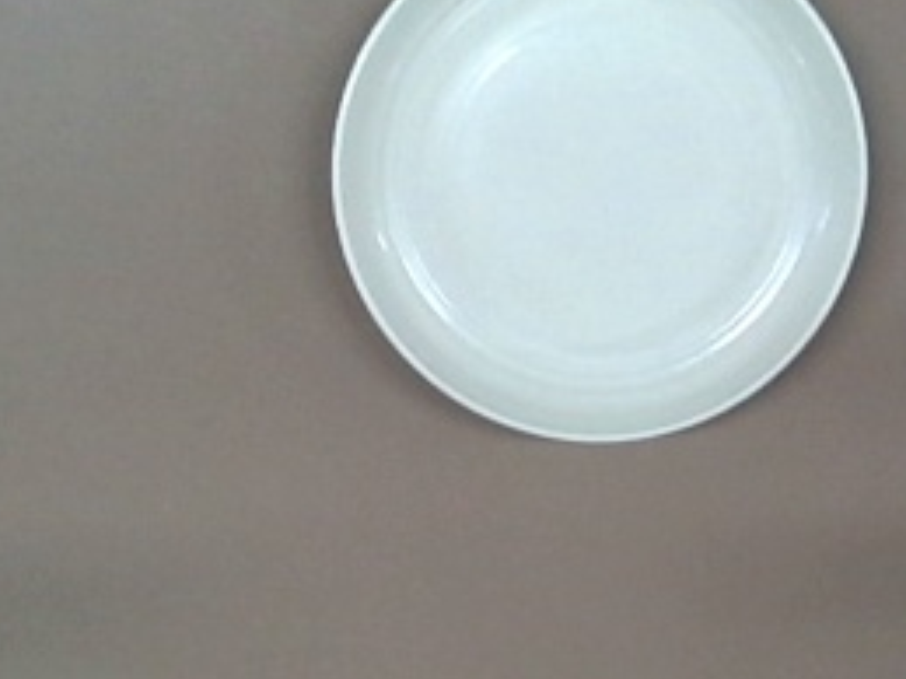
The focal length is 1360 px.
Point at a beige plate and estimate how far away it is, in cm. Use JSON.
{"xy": [599, 176], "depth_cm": 52.3}
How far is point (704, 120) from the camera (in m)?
0.517
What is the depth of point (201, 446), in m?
0.555
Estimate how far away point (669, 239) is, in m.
0.529
